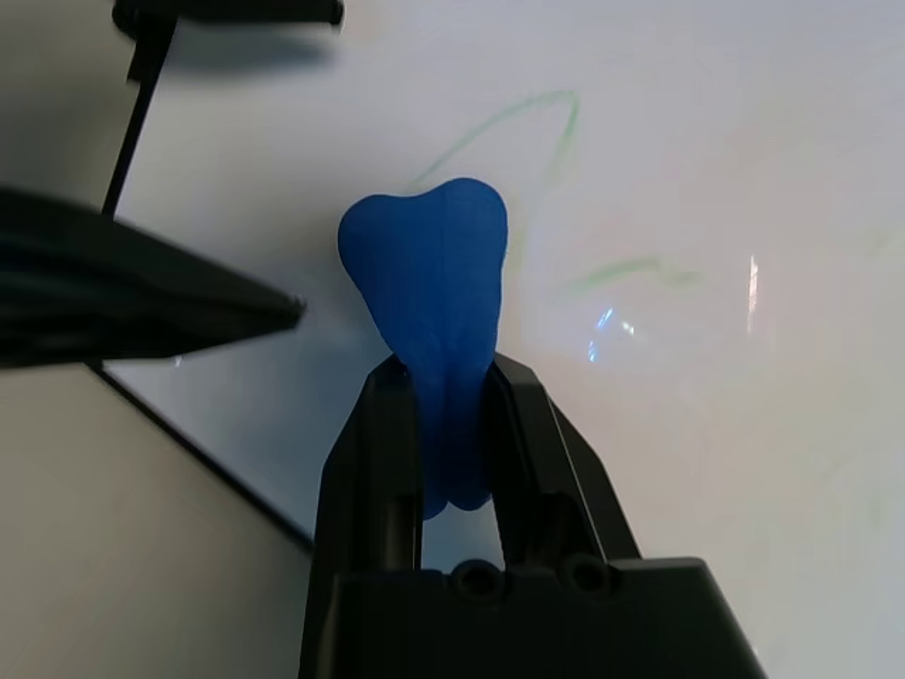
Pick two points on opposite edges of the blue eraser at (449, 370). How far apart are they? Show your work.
Physical size ≈ 7.2 cm
Opposite edges: (416, 196), (476, 508)
Size in pixels = √((476 − 416)² + (508 − 196)²) = 318 px
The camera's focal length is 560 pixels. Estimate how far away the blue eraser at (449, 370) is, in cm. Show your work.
Distance = focal length × physical size ÷ size in pixels = 560 × 7.2 ÷ 318 = 12.7 cm
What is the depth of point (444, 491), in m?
0.126
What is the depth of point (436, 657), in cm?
5.7
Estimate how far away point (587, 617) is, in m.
0.060
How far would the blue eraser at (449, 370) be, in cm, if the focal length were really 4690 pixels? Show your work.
Distance = focal length × physical size ÷ size in pixels = 4690 × 7.2 ÷ 318 = 106.2 cm
